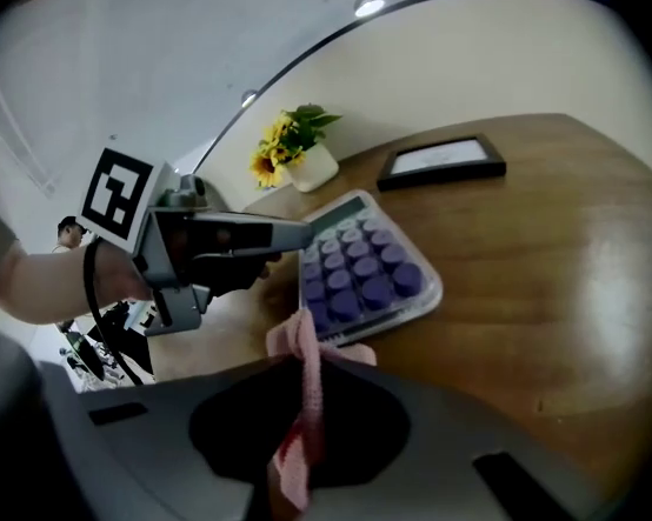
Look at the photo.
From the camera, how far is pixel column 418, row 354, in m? Pixel column 418, row 354 sits about 0.091 m away.
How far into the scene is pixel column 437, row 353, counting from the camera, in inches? Pixel column 437, row 353 sits about 3.4 in away.
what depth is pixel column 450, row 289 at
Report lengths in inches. Close to 4.2 in.
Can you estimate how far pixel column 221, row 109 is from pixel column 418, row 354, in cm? ~576.2 cm
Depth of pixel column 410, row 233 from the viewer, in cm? Maybe 16.0 cm.
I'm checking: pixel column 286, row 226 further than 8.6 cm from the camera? Yes
